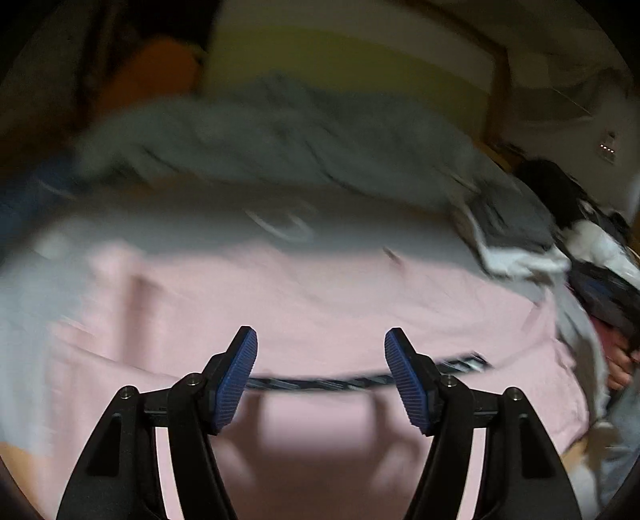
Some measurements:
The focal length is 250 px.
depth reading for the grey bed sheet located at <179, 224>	32.3 cm
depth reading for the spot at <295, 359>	18.1 cm
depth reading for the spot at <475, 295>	28.2 cm
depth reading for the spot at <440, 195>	51.6 cm
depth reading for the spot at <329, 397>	15.8 cm
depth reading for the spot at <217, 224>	34.4 cm
